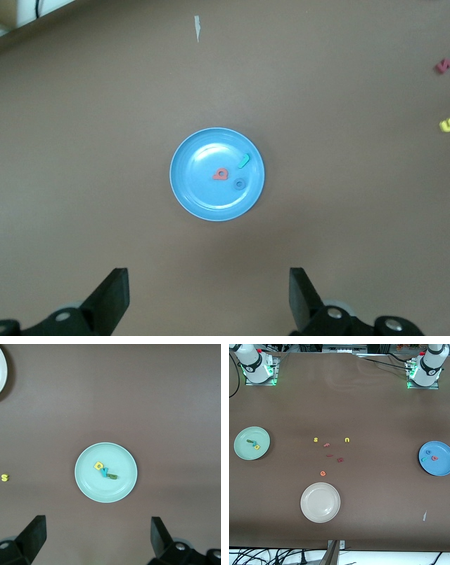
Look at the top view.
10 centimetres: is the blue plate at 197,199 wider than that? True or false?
true
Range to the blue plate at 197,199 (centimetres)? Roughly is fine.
59
